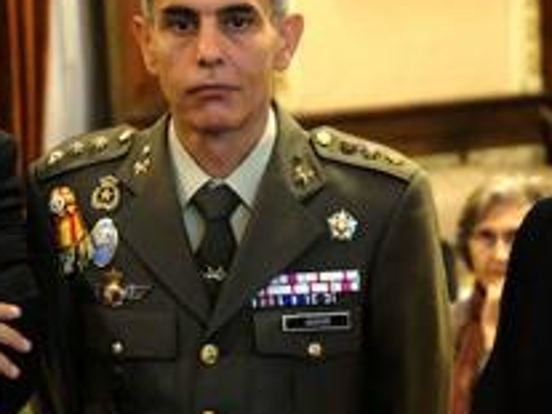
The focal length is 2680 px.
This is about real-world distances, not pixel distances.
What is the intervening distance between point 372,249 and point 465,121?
27.5ft

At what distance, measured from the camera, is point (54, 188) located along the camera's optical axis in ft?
13.9

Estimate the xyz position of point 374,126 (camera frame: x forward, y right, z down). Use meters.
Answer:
(11.67, 0.43, -0.35)

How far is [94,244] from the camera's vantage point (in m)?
4.14

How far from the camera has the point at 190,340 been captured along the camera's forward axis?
4024mm

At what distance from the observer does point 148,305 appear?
13.3 ft

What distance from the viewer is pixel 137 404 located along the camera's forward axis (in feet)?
13.3

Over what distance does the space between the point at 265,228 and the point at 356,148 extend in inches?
10.0

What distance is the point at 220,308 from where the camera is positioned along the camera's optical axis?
13.2 feet

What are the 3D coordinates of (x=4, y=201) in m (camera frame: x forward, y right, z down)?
(3.97, -0.40, -0.01)

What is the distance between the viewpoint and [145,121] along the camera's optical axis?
9.82m

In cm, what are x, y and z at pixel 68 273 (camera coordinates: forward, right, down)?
(417, -32, 10)

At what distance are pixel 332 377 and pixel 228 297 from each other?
202 millimetres

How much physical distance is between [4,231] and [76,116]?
6.23m

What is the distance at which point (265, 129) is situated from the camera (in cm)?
414

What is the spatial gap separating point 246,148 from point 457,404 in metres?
2.39

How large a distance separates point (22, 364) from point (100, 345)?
252 millimetres

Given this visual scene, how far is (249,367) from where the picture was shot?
4008 mm
